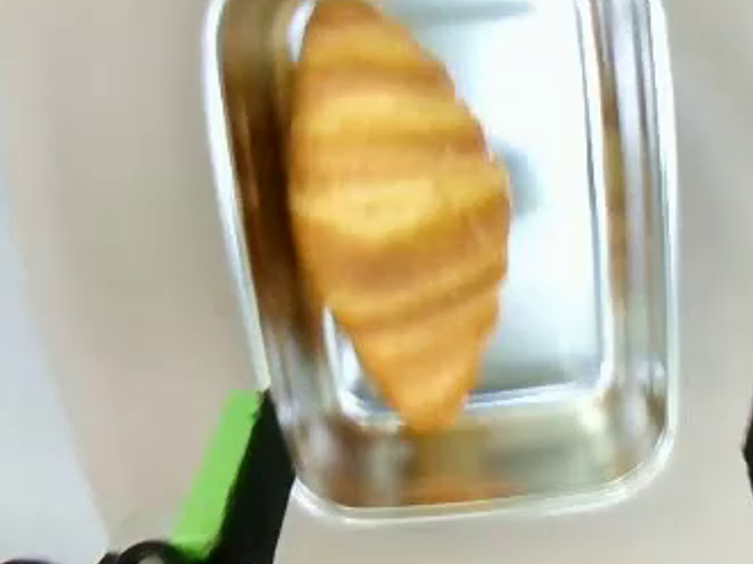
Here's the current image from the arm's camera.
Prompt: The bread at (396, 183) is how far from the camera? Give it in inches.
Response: 9

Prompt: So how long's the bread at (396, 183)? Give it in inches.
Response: 5

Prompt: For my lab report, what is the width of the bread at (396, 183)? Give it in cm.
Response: 7

